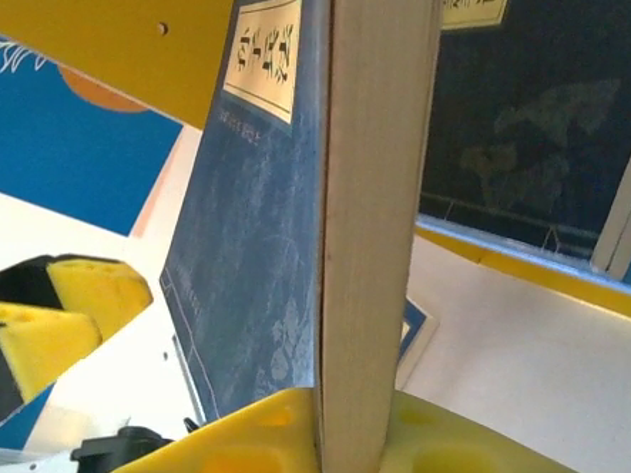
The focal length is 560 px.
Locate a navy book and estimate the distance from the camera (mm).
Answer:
(378, 163), 54 mm

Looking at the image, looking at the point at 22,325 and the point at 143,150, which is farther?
the point at 143,150

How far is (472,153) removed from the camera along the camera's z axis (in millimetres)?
221

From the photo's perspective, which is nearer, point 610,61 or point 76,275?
point 610,61

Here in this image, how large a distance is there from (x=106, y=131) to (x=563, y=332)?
0.575m

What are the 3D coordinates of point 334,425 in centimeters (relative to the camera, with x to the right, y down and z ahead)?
(0.2, 2.2, 6.5)

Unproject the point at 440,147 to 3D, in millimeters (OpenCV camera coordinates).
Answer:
(54, -38, 237)

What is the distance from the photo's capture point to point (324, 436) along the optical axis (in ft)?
0.218

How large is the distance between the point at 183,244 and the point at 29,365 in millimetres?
99

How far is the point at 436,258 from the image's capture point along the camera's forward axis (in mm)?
453

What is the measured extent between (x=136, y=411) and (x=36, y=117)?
0.457m

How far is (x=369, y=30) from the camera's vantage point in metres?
0.049

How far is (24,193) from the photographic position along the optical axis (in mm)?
686

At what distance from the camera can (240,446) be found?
73 mm

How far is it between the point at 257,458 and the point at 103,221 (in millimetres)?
717

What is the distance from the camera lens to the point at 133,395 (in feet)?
2.812

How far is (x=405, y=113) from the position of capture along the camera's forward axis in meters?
0.052

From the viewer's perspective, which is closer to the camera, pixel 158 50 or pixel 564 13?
pixel 564 13
